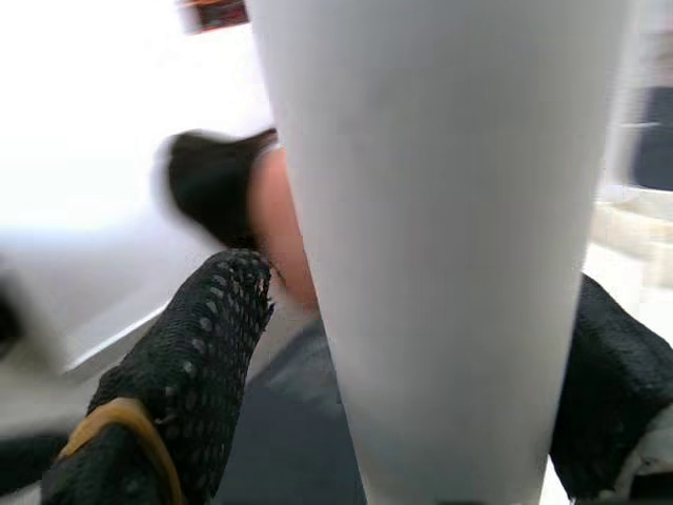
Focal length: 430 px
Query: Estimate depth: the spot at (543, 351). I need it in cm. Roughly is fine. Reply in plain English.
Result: It's roughly 5cm from the lens.
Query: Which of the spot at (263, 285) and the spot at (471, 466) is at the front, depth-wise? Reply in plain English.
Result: the spot at (471, 466)
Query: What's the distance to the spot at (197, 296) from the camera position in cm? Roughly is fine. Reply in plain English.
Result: 7cm from the camera.
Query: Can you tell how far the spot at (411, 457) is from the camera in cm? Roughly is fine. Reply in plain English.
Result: It's about 6cm away.
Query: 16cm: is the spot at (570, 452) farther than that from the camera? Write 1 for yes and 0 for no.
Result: 0
